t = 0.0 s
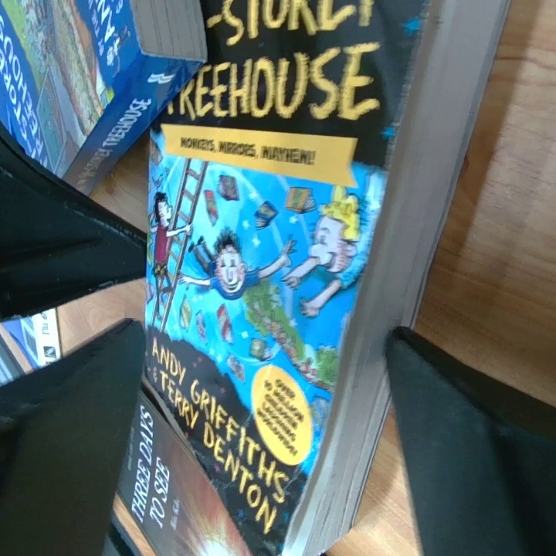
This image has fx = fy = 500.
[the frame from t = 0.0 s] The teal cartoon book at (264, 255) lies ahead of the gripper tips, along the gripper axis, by 2.5 centimetres.
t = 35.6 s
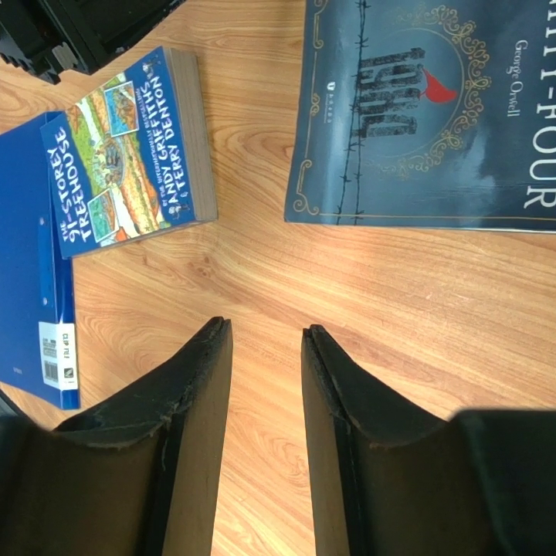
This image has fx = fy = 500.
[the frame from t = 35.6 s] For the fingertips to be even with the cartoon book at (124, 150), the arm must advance 26.1 centimetres.
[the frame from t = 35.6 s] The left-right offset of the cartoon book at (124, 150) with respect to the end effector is 11.5 centimetres left.
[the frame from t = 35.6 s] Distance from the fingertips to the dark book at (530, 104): 17.3 centimetres.
